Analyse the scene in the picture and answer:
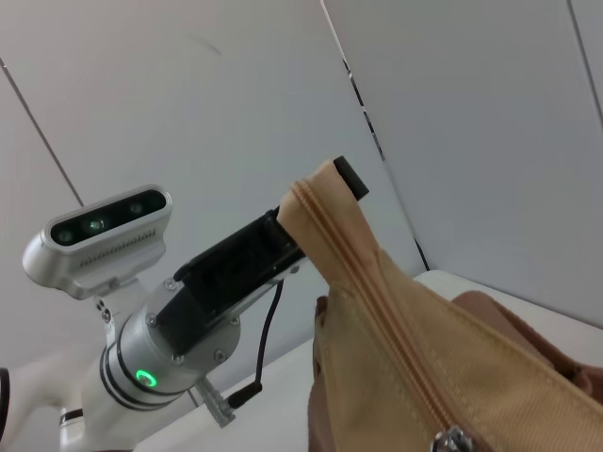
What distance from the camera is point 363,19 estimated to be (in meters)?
0.694

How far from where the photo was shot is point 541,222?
0.564 meters

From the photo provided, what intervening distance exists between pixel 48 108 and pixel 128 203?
480 mm

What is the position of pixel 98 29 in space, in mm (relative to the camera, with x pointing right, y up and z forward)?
(-249, 236, 687)

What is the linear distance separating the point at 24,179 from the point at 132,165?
124 mm

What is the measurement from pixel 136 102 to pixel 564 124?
0.494m

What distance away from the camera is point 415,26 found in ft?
1.974

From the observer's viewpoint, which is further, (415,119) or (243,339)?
(243,339)

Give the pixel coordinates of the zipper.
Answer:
(377, 320)

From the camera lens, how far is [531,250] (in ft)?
1.990

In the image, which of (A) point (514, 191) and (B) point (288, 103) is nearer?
(A) point (514, 191)

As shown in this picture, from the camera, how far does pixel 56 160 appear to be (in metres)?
0.692

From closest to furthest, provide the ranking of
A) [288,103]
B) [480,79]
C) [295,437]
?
[480,79] → [295,437] → [288,103]

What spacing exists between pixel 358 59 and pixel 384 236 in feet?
0.871

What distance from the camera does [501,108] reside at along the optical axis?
1.740 ft

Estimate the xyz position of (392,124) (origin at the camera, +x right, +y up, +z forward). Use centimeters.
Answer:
(11.2, 13.6, 75.4)

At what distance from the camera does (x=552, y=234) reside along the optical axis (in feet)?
1.830

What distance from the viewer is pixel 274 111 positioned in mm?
775
